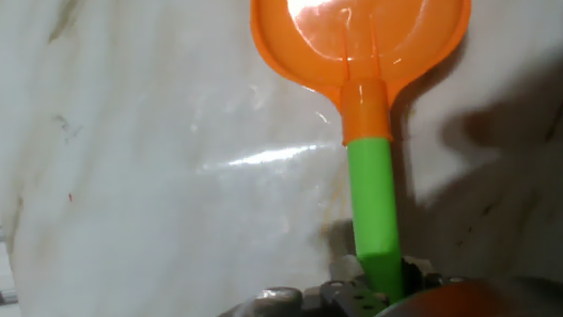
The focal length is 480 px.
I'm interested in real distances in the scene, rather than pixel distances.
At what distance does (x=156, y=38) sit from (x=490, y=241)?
0.251 meters

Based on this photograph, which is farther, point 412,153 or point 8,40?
point 8,40

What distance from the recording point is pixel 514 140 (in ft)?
0.964

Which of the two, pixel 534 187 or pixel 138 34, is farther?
pixel 138 34

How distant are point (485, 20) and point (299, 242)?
0.181 metres

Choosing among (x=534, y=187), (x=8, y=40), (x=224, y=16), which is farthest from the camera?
(x=8, y=40)

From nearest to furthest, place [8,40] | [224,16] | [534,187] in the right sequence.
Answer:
[534,187]
[224,16]
[8,40]

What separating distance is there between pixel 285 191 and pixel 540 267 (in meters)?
0.164

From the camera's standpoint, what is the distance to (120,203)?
1.083ft

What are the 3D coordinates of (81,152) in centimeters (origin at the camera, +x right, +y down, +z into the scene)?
(-13.5, -0.4, 33.3)

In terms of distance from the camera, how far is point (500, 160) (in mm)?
295

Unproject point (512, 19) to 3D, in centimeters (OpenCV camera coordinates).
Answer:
(14.0, -8.5, 29.3)

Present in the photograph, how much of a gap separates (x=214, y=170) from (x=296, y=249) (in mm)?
75

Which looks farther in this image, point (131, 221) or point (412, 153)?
point (131, 221)

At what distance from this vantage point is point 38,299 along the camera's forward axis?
0.341 metres

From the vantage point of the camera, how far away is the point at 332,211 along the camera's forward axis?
0.311 metres

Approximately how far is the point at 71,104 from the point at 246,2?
13.6cm

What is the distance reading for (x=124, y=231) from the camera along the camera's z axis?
0.330 meters

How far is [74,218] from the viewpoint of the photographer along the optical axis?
335 mm

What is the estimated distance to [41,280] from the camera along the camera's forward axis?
0.340 m

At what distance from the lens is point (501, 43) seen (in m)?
0.294

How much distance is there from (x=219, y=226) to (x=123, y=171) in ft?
0.247

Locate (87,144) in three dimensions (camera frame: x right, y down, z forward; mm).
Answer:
(-131, -9, 332)
